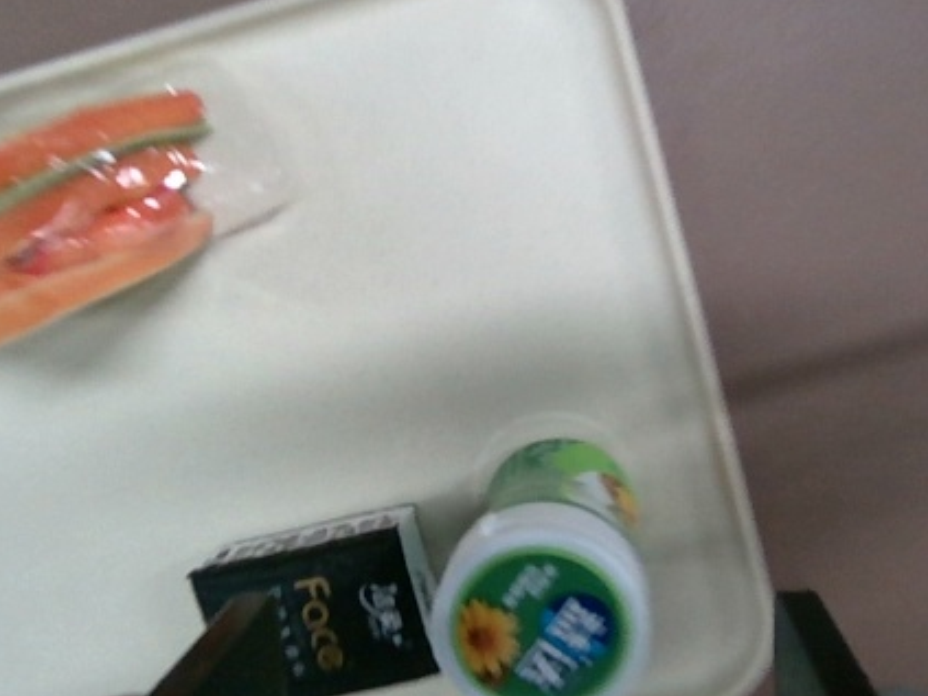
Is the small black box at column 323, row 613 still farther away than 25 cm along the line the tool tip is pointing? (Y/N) N.
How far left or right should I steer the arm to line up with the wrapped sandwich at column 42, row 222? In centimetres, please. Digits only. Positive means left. 13.6
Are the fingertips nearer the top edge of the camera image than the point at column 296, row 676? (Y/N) Y.
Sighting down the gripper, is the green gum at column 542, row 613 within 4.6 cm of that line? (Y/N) Y.
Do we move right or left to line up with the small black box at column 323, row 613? left
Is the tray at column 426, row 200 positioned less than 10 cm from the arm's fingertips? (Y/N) N.
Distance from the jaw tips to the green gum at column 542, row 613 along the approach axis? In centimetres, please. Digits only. 5.3
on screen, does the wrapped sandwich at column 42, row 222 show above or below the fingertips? Above.
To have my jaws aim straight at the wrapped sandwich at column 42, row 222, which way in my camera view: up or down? up
